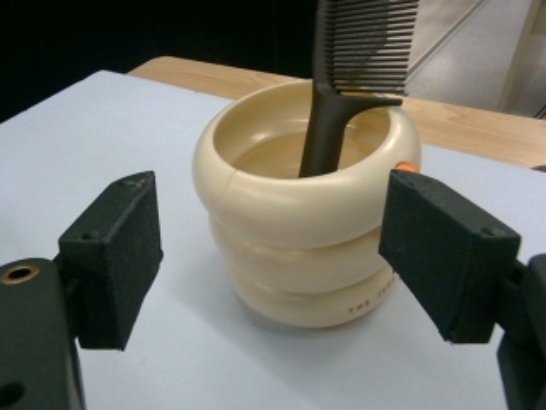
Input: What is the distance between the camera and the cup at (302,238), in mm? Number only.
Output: 149
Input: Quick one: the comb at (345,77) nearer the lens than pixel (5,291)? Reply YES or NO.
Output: NO
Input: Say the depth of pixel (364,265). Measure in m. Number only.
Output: 0.165
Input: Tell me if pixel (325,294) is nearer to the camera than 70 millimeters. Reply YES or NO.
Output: NO
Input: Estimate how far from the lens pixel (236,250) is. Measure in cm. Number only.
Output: 17.3
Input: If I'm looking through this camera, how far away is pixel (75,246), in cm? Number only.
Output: 6.9
